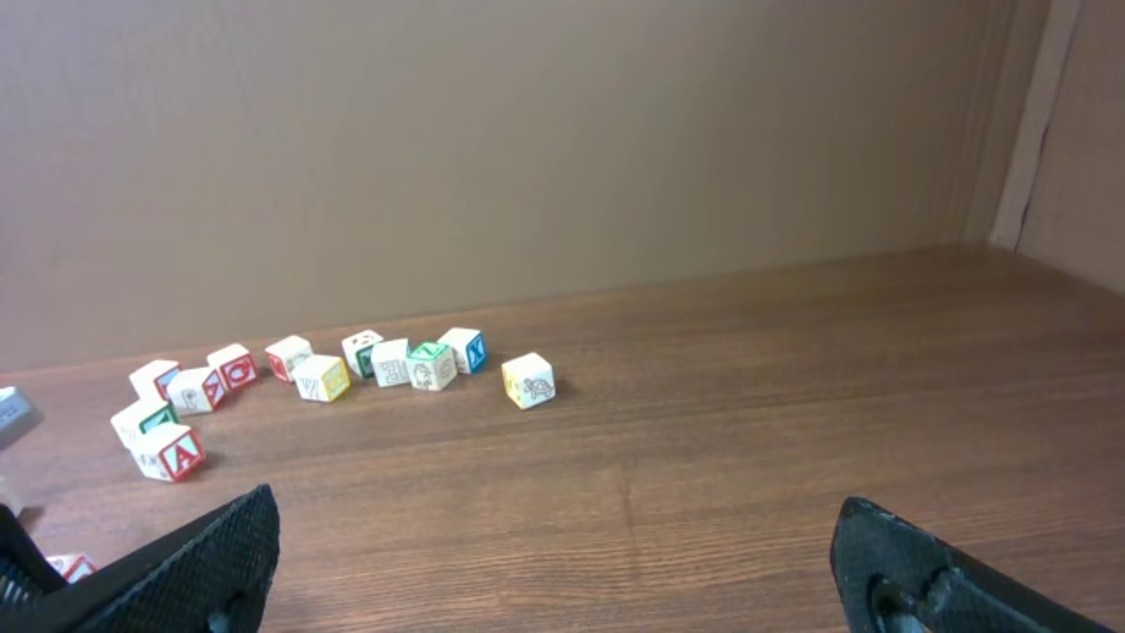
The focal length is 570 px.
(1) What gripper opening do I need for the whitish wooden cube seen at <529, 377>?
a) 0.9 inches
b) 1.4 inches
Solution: b)
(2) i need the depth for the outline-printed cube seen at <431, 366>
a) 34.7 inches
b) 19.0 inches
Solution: b)
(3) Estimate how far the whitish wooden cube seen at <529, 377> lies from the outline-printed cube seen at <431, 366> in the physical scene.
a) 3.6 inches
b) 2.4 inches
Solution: a)
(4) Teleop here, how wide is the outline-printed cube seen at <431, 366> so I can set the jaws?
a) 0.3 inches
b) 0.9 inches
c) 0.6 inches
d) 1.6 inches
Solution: d)
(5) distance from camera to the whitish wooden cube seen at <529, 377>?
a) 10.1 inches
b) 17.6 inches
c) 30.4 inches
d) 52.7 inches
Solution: b)
